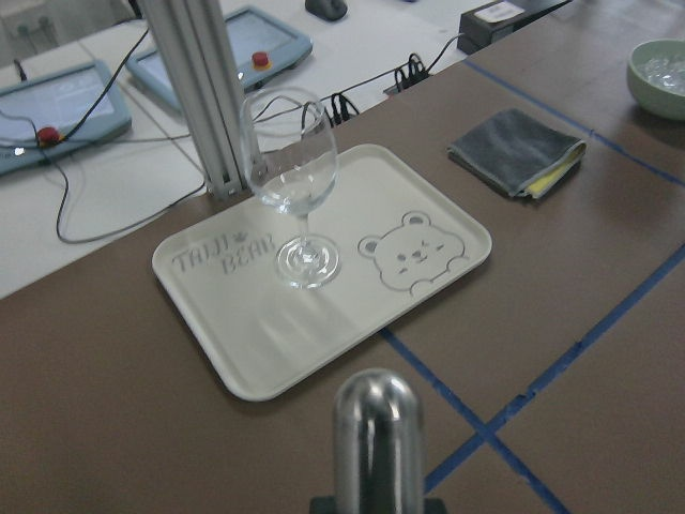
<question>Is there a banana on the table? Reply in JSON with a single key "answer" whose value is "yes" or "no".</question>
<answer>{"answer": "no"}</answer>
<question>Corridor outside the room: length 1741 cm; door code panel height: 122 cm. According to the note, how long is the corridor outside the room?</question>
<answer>The corridor outside the room is 1741 cm long.</answer>
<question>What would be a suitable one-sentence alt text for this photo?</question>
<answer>A clear stemmed glass stands on a pale tray with a bear drawing, on a brown table marked with blue lines.</answer>
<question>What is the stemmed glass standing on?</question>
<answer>The stemmed glass is standing on a light-coloured tray.</answer>
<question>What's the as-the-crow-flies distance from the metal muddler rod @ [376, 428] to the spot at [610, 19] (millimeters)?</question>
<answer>Around 908 mm</answer>
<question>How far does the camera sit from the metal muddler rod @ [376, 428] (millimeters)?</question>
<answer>Around 124 mm</answer>
